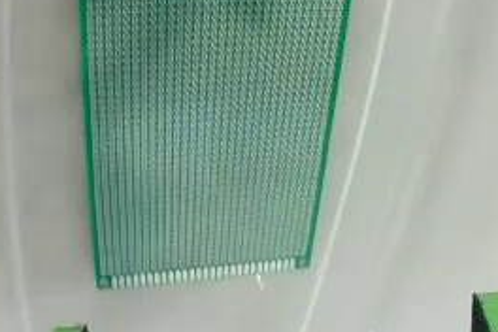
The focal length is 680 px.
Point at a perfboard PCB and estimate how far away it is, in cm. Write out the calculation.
Location: (217, 121)
Opposite edges: (85, 121), (332, 121)
Size in the image = 332 − 85 = 247 px
Actual size ≈ 8.1 cm
Depth = focal length × actual size ÷ size in the image = 680 × 8.1 ÷ 247 = 22.3 cm
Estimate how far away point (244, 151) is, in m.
0.227
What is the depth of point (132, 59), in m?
0.201
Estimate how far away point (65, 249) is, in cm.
23.2
